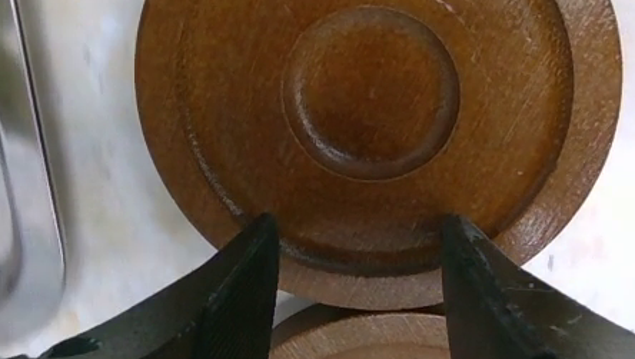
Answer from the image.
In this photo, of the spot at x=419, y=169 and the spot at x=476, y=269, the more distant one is the spot at x=419, y=169.
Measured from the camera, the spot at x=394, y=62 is 13.3 centimeters away.
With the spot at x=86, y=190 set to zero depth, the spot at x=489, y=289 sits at -7.2 centimeters.
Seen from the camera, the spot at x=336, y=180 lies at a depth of 14.4 centimeters.
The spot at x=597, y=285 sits 16.2 centimeters from the camera.
